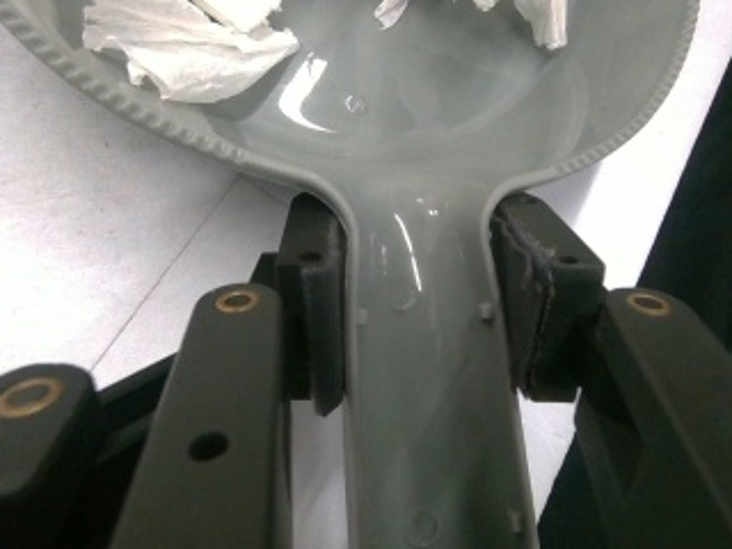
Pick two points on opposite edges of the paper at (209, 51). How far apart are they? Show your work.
Real size ≈ 3.5 cm
Edges: (124, 51), (293, 51)
Size in the image = 293 − 124 = 169 px
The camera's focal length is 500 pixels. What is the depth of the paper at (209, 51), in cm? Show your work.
Depth = focal length × real size / size in the image = 500 × 3.5 / 169 = 10.4 cm
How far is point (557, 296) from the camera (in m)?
0.077
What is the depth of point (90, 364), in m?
0.097
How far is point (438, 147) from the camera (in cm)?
11.7
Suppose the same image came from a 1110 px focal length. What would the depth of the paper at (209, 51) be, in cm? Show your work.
Depth = focal length × real size / size in the image = 1110 × 3.5 / 169 = 23.0 cm
